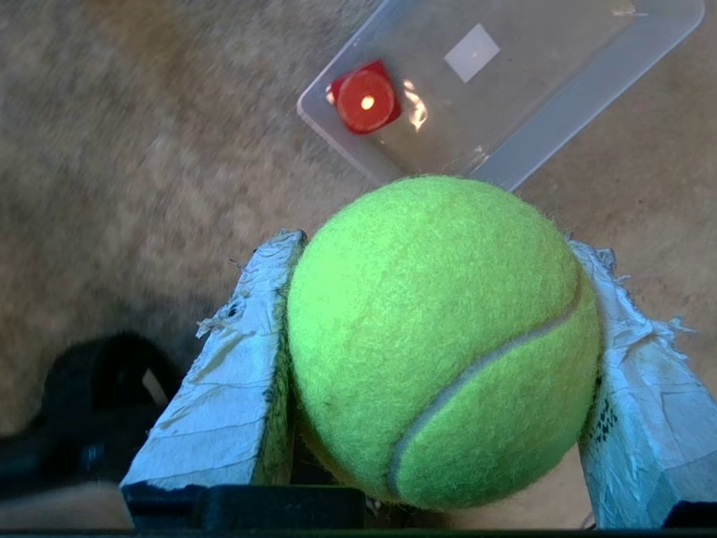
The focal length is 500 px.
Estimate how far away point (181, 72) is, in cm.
44.4
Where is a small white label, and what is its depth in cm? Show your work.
Pixel: (474, 51)
Endpoints: (454, 71), (489, 36)
Size in pixels = √((489 - 454)² + (71 - 36)²) = 49 px
Physical size ≈ 4.2 cm
Distance from the camera = focal length × physical size / size in pixels = 500 × 4.2 / 49 = 42.9 cm
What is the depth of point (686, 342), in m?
0.595
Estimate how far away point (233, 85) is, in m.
0.451
